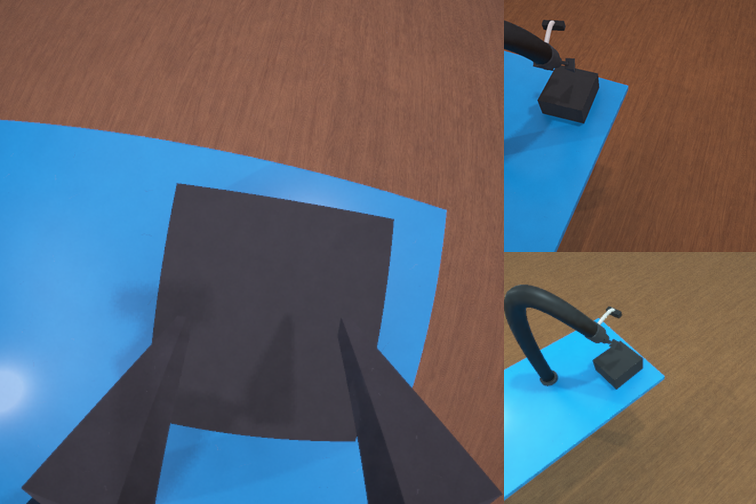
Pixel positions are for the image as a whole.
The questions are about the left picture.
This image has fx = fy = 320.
Prompt: sideways move needed to align with the box seen at 269,310?
Response: right 0.3 cm

Prompt: Distance the end effector must still advance to draw level with the box seen at 269,310?
A. 6.4 cm B. 9.6 cm
Response: A.

